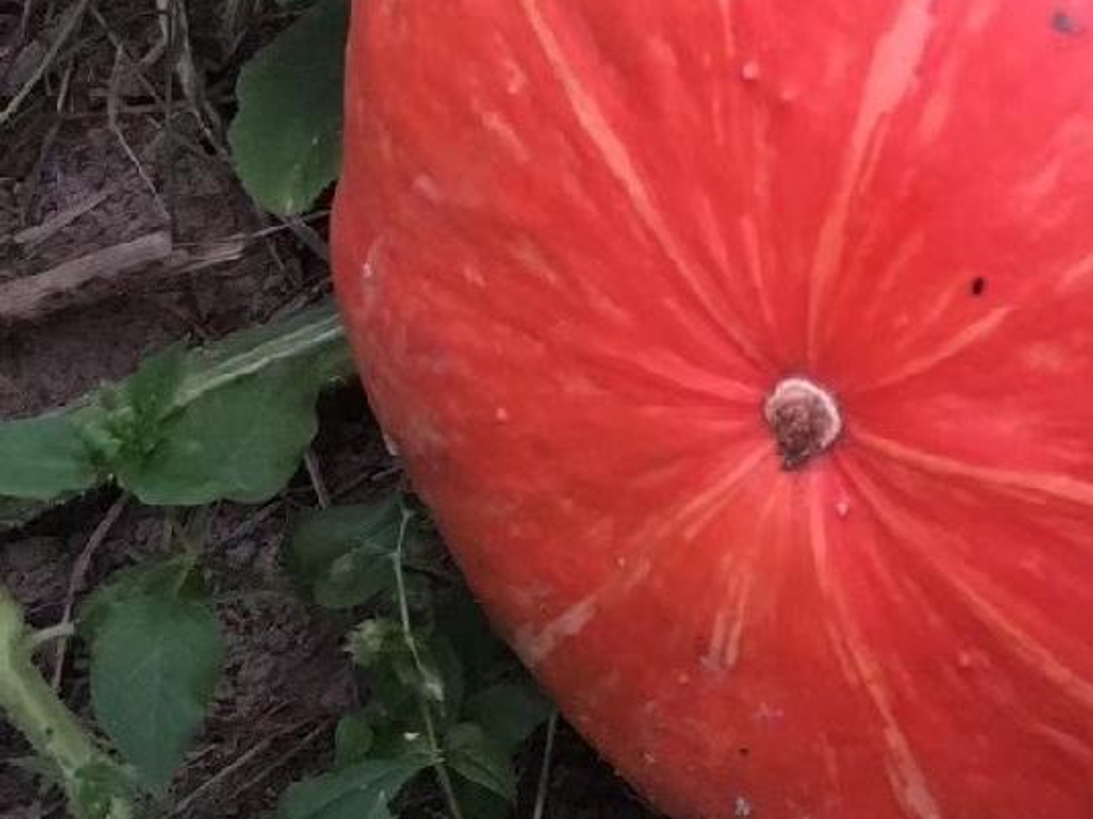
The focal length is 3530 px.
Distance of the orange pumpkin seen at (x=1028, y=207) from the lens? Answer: 25.8 inches
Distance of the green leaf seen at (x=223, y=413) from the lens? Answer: 31.0 inches
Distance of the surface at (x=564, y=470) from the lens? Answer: 27.4 inches
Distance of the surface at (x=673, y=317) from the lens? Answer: 26.8 inches
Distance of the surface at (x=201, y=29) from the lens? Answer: 34.6 inches
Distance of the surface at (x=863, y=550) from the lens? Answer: 26.5 inches
